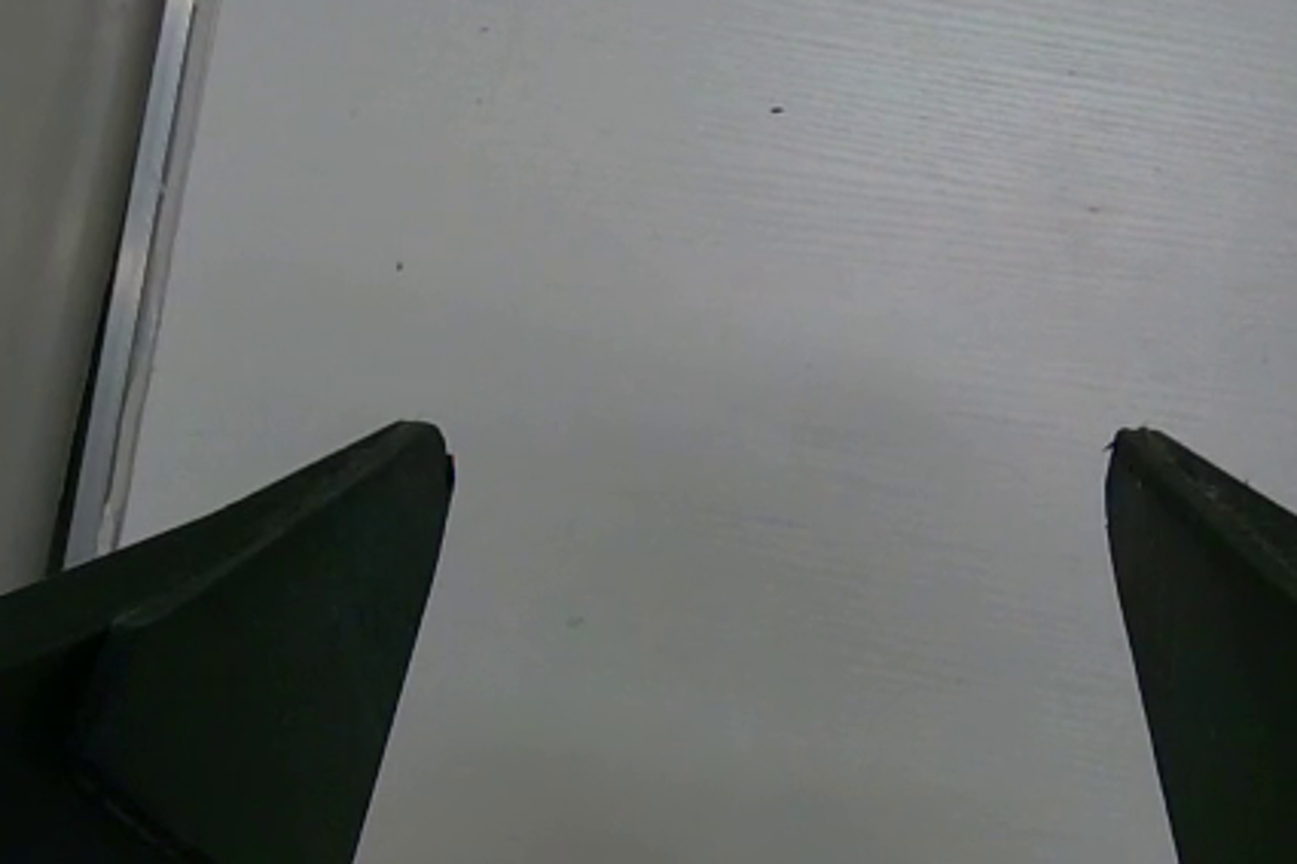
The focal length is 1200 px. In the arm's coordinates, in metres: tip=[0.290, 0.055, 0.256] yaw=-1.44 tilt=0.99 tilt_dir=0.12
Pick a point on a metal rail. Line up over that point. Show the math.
Metal rail: at (181, 96)
Where the gripper would land: (791, 448)
Gap right in the image ≈ -0.210 m
Gap up in the image ≈ 0.118 m
Image right, in the arm's axes = (cos(yaw), sin(yaw)) = (cos(-1.44), sin(-1.44)) = (0.130, -0.991)
Image up, in the arm's axes = (-sin(yaw), cos(yaw)) = (0.991, 0.130)
Move = gap right · image right + gap up · image up = -0.210 · (0.130, -0.991) + 0.118 · (0.991, 0.130) = (0.090, 0.223) m
Target = tip + move = (0.290, 0.055) + (0.090, 0.223) = (0.380, 0.278) m
Length of the move = √(0.090² + 0.223²) = 0.240 m
Already lined up (within 0.02 m)? 0.240 ≥ 0.02, so no
